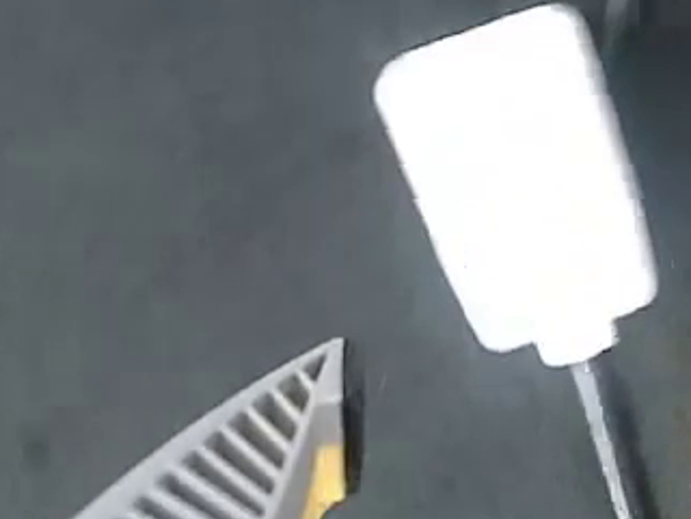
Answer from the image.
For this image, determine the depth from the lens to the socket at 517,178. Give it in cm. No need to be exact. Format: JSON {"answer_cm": 13}
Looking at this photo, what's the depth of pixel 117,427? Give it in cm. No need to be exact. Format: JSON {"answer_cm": 21}
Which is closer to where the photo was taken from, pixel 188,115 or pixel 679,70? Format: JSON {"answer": "pixel 679,70"}
